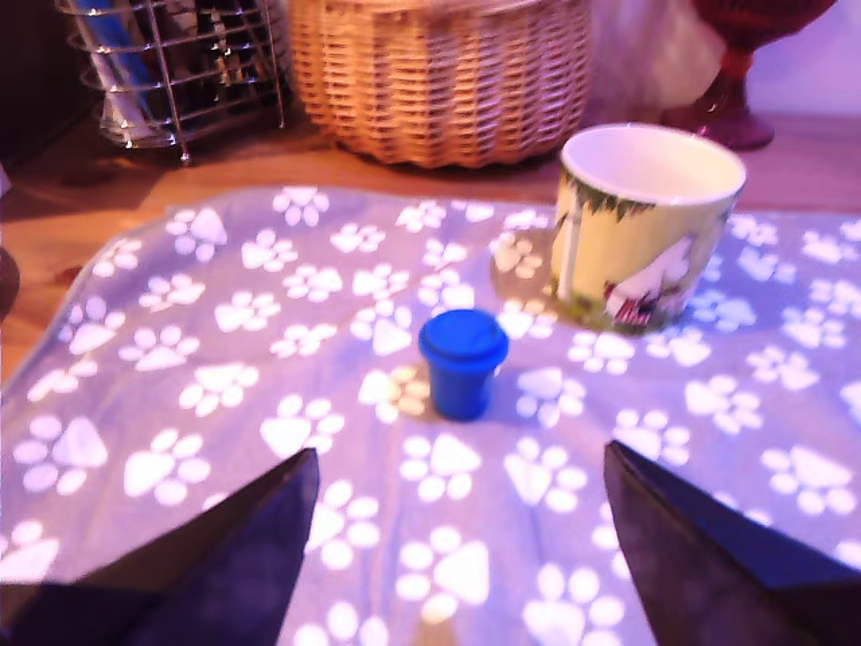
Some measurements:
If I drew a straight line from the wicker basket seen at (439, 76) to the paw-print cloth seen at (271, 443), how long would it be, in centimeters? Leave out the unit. 25.7
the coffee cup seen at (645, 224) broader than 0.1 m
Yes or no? No
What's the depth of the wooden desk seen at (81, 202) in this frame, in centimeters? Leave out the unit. 39.9
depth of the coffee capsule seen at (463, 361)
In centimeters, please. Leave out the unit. 23.1
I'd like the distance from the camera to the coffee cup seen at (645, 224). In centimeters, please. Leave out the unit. 26.0
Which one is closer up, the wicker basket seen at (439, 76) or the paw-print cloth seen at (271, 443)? paw-print cloth
